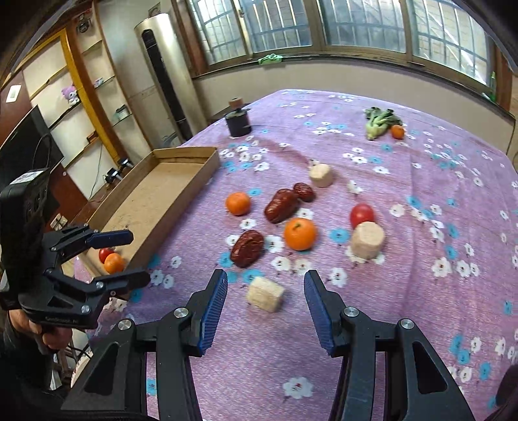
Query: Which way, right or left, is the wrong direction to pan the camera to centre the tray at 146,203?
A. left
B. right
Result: B
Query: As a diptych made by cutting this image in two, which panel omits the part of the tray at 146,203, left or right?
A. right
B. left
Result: A
